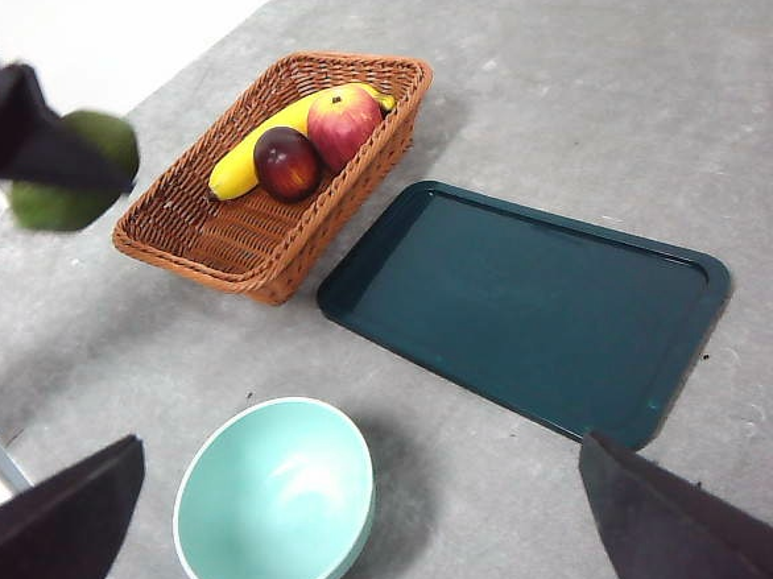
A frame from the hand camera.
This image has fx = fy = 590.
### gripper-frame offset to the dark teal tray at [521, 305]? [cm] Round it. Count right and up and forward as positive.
[12, -8, 30]

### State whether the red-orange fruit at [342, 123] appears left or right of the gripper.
left

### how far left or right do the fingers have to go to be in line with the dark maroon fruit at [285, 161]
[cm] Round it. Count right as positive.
-7

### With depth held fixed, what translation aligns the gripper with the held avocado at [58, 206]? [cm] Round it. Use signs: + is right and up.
[-18, 0]

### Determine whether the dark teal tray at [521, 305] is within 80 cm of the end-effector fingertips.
Yes.

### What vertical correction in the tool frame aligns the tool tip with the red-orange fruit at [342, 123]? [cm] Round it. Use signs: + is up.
4

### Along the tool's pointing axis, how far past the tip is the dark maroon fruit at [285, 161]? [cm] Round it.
43

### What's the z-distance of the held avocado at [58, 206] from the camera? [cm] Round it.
35

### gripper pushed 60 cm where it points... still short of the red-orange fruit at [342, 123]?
No.

